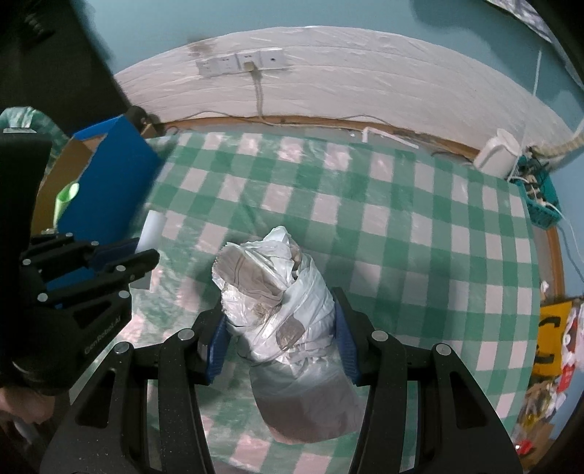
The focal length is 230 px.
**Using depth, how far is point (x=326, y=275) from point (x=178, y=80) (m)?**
The distance is about 0.965 m.

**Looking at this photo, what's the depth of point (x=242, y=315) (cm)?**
The camera is 8.9 cm from point (x=242, y=315).

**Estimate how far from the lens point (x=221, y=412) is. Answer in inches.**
Looks like 6.7 in.

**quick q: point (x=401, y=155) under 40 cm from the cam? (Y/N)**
Y

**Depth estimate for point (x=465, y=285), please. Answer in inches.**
Maybe 7.7 in.

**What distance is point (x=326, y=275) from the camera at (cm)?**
Approximately 23.2 cm.

